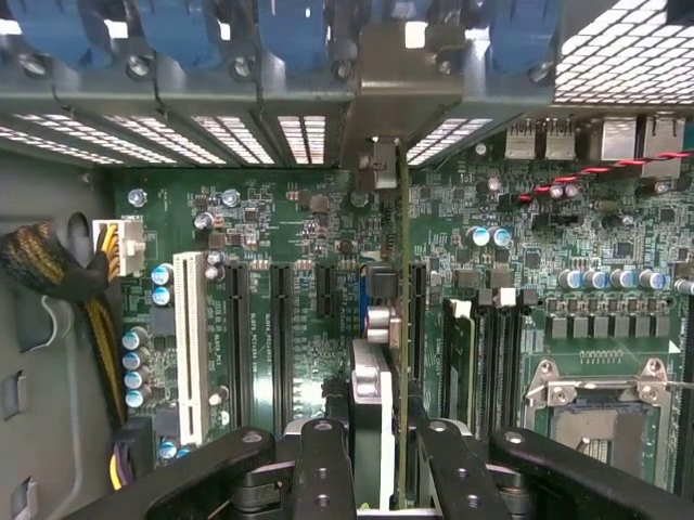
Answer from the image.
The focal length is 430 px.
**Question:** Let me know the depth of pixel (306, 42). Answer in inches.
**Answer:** Depth: 3.1in.

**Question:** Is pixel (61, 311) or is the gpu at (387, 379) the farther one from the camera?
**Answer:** The more distant is pixel (61, 311).

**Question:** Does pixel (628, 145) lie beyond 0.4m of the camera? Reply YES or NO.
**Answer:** NO.

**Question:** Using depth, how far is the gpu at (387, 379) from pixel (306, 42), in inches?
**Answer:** ~3.6in

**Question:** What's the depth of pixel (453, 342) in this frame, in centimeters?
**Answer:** About 19.2cm.

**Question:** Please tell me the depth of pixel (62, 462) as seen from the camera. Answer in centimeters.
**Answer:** It's roughly 16.4cm from the lens.

